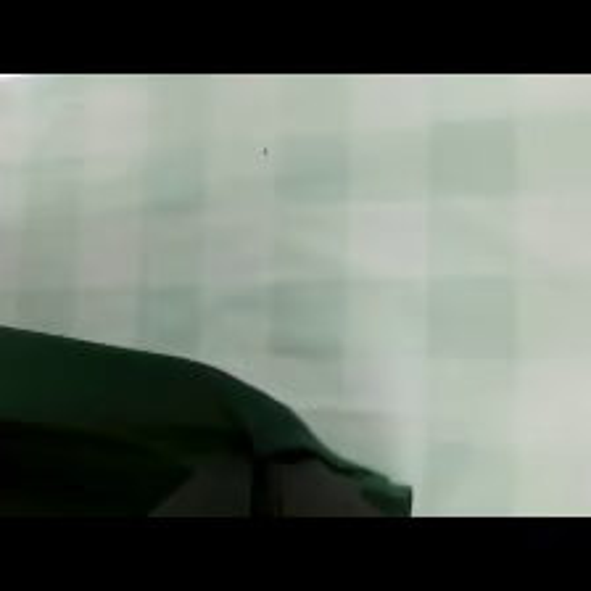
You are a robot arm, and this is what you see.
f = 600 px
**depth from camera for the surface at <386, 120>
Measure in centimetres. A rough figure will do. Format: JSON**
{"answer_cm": 29}

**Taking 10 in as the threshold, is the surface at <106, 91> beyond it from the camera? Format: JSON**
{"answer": true}

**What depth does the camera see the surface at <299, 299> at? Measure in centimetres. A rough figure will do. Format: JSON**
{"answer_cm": 30}

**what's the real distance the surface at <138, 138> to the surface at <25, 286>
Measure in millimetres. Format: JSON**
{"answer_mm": 107}

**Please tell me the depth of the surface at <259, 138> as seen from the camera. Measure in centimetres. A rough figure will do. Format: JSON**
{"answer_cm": 31}

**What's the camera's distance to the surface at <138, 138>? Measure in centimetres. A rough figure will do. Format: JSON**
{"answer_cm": 33}

